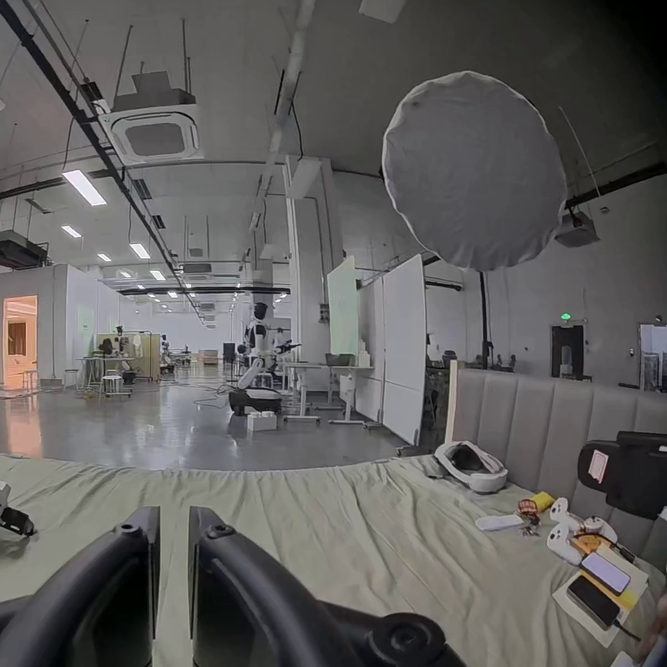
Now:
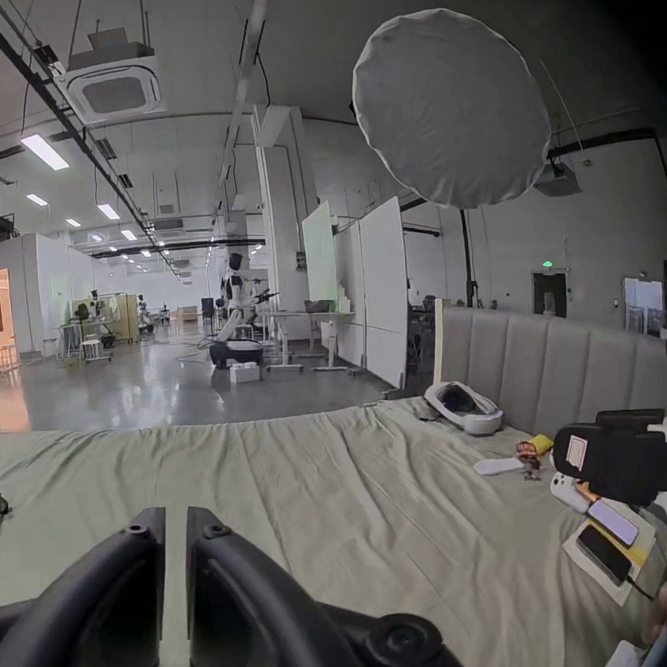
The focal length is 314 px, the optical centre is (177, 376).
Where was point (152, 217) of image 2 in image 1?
[181, 259]
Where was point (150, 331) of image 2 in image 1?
[170, 371]
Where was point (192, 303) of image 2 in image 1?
[214, 346]
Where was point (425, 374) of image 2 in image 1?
[440, 431]
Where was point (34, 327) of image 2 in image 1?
[57, 355]
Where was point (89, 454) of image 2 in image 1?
[113, 488]
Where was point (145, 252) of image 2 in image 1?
[172, 293]
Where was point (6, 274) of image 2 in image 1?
[35, 300]
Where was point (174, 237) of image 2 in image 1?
[201, 280]
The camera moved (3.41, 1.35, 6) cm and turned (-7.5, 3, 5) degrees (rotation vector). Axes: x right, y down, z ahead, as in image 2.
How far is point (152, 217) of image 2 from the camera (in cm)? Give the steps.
Same point in image 1: (181, 259)
Lens distortion: too large to triangulate
Depth ≈ 723.8 cm
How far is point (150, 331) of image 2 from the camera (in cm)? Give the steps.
Same point in image 1: (170, 371)
Lens distortion: small
With the camera's turn undone = (170, 371) rotated by (7.5, -3, -5) degrees = (151, 331)
Disparity in x = 151 - 150 = 1 px, too small to triangulate
Depth ≈ 678.4 cm
